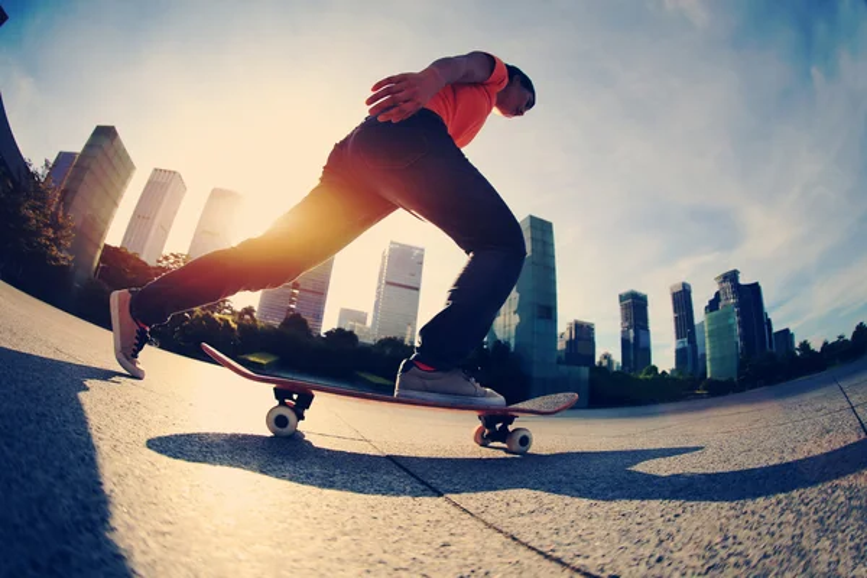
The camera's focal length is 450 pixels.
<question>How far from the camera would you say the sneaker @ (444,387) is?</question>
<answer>Looks like 39.8 inches.</answer>
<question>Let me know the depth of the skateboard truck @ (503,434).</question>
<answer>Roughly 41.0 inches from the viewpoint.</answer>
